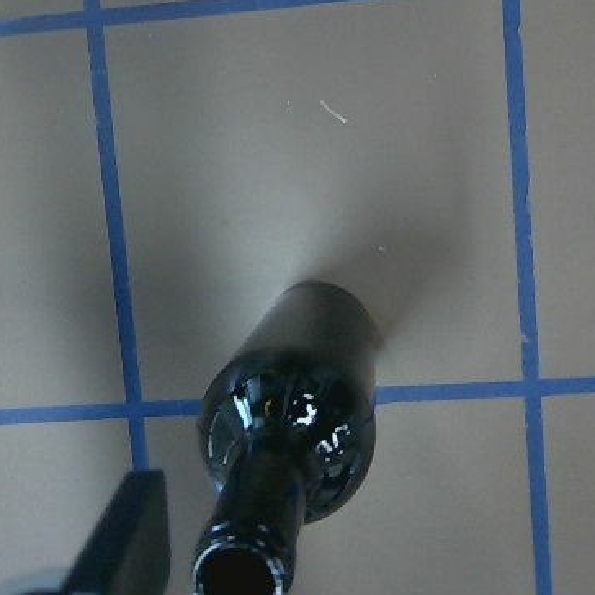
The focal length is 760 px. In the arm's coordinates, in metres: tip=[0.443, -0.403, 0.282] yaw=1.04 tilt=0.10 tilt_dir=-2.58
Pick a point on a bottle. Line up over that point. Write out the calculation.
Bottle: at (286, 424)
Spot straight below the gripper: (402, 280)
Error right in the image ~ -0.042 m
Error up in the image ~ -0.028 m
Image right, in the arm's axes = (cos(yaw), sin(yaw)) = (cos(1.04), sin(1.04)) = (0.506, 0.862)
Image up, in the arm's axes = (-sin(yaw), cos(yaw)) = (-0.862, 0.506)
Move = error right * image right + error up * image up = -0.042 * (0.506, 0.862) + (-0.028) * (-0.862, 0.506) = (0.003, -0.050) m
Target = tip + move = (0.443, -0.403) + (0.003, -0.050) = (0.446, -0.453) m
Length of the move = sqrt(0.003**2 + (-0.050)**2) = 0.050 m
Lined up before moving (within 0.02 m)? 0.050 >= 0.02, so no
